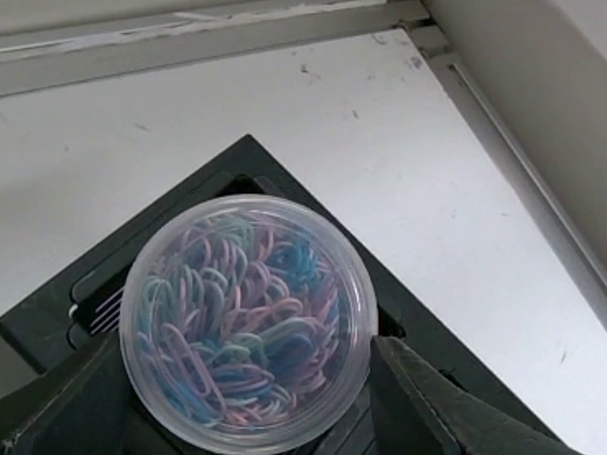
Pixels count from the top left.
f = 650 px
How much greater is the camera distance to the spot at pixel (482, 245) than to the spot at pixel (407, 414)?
33.2cm
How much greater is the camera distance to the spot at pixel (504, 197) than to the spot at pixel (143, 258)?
32.2cm
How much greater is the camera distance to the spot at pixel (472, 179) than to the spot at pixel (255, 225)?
31.1cm
